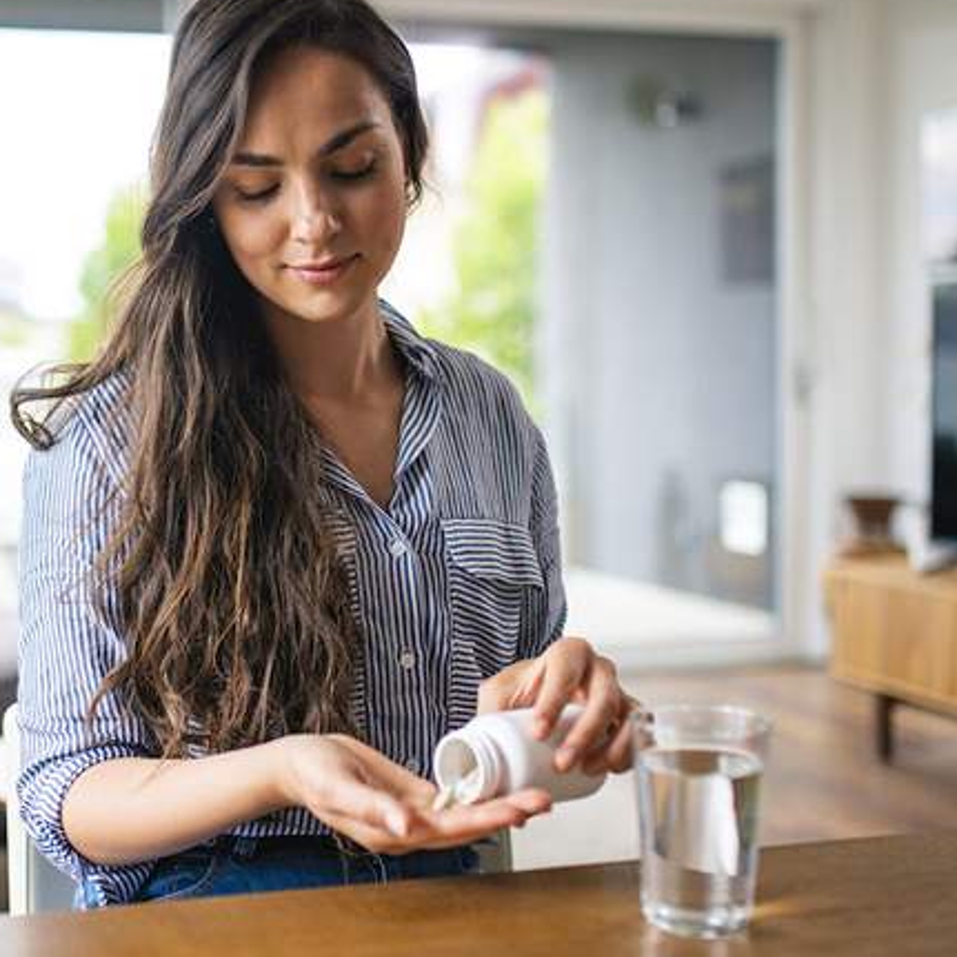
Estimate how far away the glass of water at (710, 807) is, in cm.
82.0
